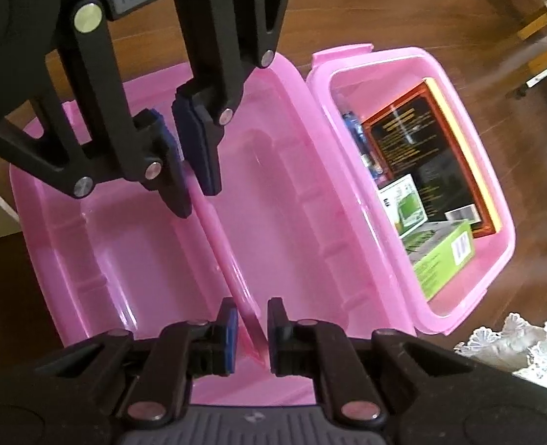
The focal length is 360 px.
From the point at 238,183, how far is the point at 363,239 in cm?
6.7

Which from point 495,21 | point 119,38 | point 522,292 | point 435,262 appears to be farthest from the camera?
point 495,21

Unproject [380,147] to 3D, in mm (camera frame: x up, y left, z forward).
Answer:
(88, -127, 412)

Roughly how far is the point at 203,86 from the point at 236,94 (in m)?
0.012

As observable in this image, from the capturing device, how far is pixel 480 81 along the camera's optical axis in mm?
982

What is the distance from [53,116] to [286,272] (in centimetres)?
12.6

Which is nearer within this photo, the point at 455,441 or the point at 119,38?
the point at 455,441

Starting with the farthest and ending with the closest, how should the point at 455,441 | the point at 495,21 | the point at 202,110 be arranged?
the point at 495,21 > the point at 202,110 > the point at 455,441

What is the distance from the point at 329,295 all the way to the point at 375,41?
2.645 feet

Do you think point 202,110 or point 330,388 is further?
point 202,110

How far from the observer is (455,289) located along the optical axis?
0.276 meters

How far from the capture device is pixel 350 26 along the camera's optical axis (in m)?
0.759

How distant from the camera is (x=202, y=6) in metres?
0.087

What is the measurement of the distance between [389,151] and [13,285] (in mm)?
503

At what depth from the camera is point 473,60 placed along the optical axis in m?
1.003

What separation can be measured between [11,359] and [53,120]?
45.3 cm

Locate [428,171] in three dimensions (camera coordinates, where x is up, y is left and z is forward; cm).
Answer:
(5.4, -16.5, 35.9)

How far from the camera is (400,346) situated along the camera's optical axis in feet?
0.262

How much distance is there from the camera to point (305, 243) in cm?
17.7

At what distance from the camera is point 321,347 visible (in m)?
0.083

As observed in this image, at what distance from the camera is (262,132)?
18.3 centimetres

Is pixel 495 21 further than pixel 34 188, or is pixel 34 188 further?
pixel 495 21

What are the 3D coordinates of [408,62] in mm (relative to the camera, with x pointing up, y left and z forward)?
(164, -141, 332)
